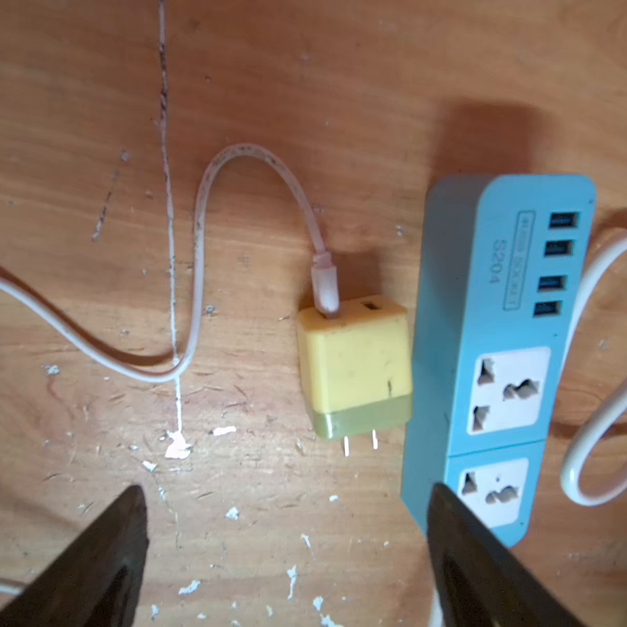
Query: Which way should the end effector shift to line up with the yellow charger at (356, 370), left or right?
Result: right
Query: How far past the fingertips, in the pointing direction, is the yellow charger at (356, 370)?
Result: 4.5 centimeters
